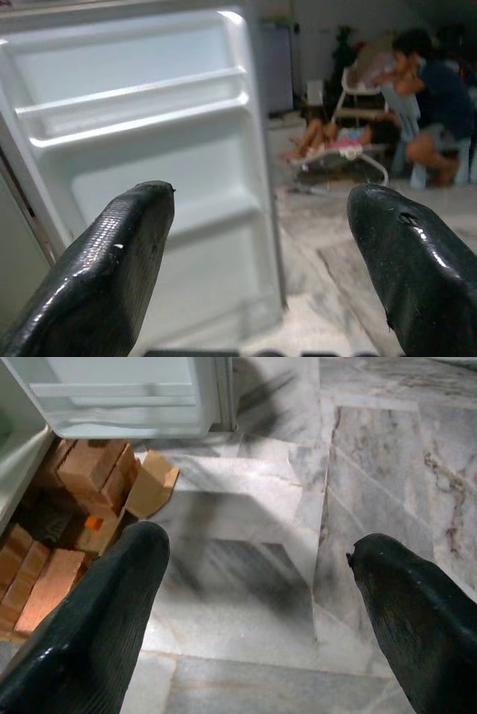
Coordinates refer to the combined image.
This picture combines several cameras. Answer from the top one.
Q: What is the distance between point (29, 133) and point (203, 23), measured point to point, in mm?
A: 323 mm
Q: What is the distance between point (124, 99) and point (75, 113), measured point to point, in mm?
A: 76 mm
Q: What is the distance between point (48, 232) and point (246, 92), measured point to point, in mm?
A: 401 mm
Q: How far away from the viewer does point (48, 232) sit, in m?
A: 0.488 m
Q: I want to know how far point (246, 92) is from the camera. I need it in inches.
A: 21.1 in
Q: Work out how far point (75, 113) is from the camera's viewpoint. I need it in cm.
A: 46.8 cm
